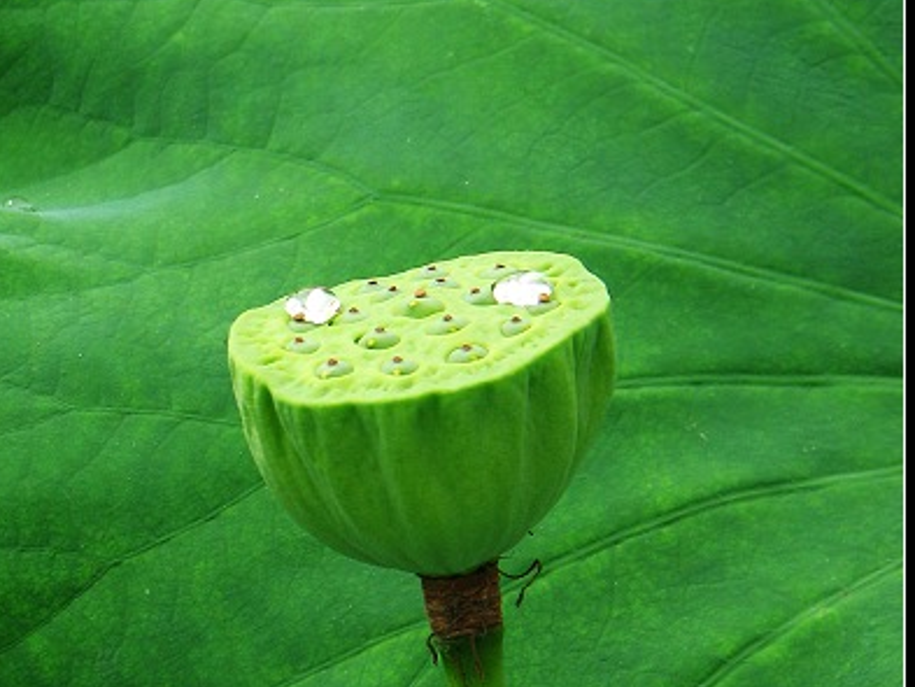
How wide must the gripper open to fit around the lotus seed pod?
The lotus seed pod is approximately 7.6 cm in width.
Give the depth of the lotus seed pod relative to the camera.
The lotus seed pod appears at a camera distance of 58.2 cm.
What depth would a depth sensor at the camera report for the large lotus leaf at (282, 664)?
The large lotus leaf at (282, 664) sits 77.8 cm from the camera.
